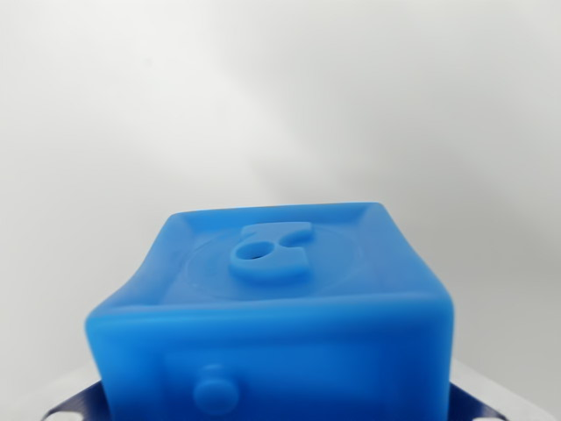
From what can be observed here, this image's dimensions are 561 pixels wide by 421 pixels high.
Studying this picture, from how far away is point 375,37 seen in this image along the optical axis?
0.17 metres

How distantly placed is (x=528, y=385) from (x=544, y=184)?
101 mm

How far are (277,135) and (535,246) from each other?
0.12 meters

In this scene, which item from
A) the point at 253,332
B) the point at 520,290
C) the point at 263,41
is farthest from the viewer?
the point at 520,290

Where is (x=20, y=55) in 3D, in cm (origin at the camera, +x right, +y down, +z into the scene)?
(-10.5, -6.2, 17.6)

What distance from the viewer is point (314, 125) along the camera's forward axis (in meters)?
0.18

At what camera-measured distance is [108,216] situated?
0.19 meters

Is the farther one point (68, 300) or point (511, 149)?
point (68, 300)

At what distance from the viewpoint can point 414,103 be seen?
0.18m

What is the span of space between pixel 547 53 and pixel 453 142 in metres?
0.05

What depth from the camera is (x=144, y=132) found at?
18.4 cm

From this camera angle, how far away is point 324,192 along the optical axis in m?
0.19

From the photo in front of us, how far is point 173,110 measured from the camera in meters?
0.18

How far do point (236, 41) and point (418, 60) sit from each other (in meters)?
0.07

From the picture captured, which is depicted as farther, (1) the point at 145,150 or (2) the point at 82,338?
(2) the point at 82,338

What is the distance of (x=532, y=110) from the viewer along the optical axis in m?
0.18

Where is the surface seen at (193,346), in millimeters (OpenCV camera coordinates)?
(-16, 22, 74)

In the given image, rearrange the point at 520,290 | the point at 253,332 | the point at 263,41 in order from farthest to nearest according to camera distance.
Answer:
the point at 520,290
the point at 263,41
the point at 253,332

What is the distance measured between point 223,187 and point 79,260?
7.4 cm

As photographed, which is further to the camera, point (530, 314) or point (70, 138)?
point (530, 314)

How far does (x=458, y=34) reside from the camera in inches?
6.81

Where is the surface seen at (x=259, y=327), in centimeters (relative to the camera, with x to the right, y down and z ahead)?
(-0.4, 1.9, 7.2)

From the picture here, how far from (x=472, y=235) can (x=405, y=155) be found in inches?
1.88
